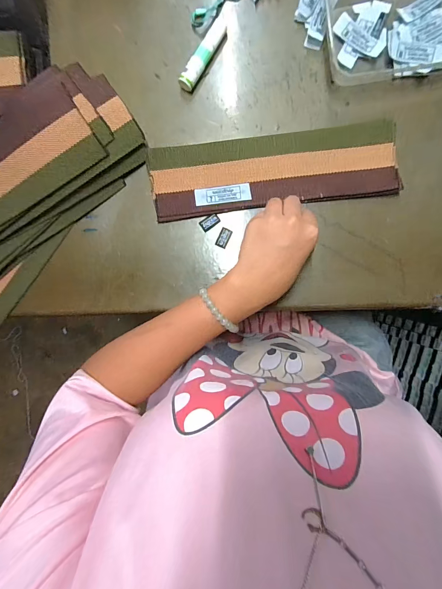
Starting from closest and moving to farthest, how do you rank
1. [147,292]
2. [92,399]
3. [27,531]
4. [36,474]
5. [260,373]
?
1. [27,531]
2. [36,474]
3. [92,399]
4. [260,373]
5. [147,292]

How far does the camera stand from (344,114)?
360 mm

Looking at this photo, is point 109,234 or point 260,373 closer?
point 260,373

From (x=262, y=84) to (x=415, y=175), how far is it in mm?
208

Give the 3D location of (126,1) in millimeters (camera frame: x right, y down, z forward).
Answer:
(-113, -354, 372)

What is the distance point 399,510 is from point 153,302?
11.71 inches

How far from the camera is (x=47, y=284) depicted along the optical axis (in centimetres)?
39.2

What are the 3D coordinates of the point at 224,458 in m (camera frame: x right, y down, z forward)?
(0.002, 0.110, 0.206)

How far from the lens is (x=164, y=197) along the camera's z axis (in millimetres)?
367

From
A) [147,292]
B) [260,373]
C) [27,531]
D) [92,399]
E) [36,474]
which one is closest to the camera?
[27,531]

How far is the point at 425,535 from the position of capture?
179 mm

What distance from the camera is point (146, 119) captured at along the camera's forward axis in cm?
37.0

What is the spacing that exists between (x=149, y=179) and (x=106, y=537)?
337mm

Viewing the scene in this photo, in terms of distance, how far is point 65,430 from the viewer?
26.6 centimetres

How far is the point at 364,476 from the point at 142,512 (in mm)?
145

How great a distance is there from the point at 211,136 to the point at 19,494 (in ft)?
1.28

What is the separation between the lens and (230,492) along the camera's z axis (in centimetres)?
19.0

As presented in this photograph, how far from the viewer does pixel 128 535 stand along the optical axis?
0.18 meters

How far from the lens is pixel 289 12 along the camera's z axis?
363 millimetres

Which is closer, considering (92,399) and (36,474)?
(36,474)

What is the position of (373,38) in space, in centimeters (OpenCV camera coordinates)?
(17.3, -29.0, 34.9)

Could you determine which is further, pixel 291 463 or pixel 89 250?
pixel 89 250

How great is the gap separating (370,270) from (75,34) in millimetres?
458
